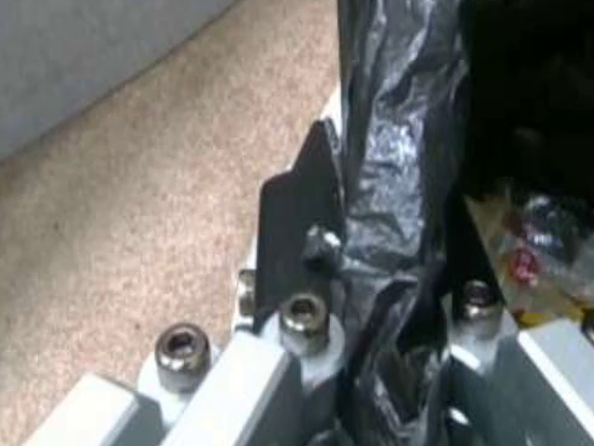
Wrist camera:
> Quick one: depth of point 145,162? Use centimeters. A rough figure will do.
49 centimeters
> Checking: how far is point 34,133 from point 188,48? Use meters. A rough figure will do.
0.14 meters
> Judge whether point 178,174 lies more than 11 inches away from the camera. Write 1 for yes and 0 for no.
1
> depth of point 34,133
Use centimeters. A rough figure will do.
50 centimeters
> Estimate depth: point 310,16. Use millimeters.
519 millimeters
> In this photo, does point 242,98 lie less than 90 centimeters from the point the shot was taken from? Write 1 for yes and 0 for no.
1
